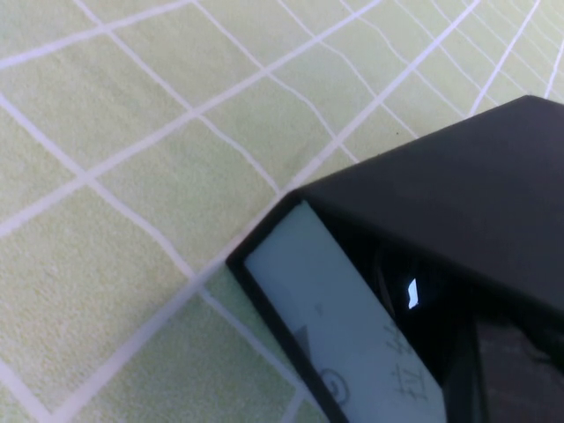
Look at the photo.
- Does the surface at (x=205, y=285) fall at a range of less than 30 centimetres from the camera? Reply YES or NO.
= YES
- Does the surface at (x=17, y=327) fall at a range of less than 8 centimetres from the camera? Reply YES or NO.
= NO
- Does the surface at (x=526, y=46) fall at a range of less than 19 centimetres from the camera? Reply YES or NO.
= NO
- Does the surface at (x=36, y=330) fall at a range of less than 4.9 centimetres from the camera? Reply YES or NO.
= NO
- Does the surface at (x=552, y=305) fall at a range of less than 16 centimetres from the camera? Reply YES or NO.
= YES
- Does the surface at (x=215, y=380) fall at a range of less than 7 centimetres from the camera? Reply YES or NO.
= NO
